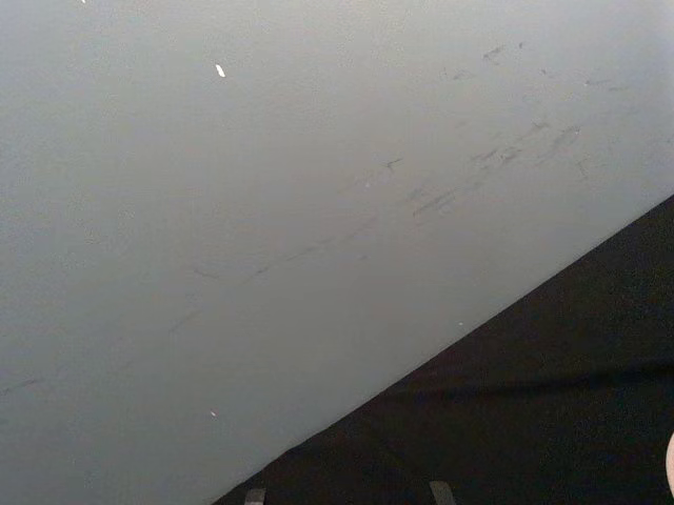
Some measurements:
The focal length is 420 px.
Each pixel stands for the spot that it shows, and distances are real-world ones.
Euclidean pixel [276, 135]–pixel [166, 166]: 9.8 cm.
Euclidean pixel [540, 85]–pixel [519, 29]: 6.4 cm.
Euclidean pixel [283, 406]–pixel [625, 197]: 39.8 cm.
pixel [519, 29] camera depth: 42.7 cm.
nearer of pixel [540, 85] and pixel [65, 269]: Pixel [65, 269].
far object pixel [625, 197] vs pixel [166, 166]: Pixel [625, 197].
